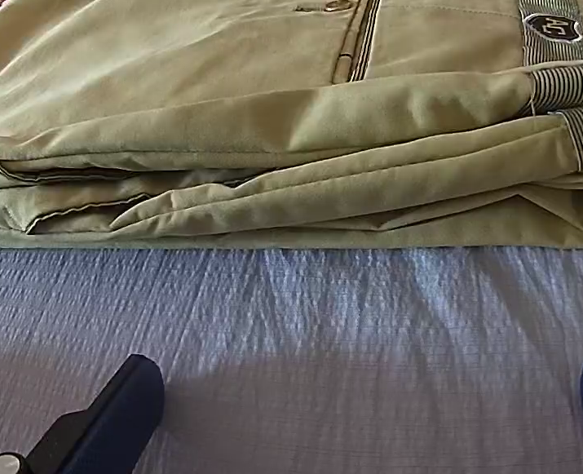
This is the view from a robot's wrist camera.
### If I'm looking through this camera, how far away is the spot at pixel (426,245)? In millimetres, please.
~134 millimetres.

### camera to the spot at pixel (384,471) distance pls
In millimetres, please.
~98 millimetres.

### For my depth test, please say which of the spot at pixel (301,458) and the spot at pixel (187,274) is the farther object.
The spot at pixel (187,274).

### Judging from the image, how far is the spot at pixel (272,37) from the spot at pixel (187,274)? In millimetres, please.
~96 millimetres.

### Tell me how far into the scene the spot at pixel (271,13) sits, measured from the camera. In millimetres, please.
~200 millimetres.

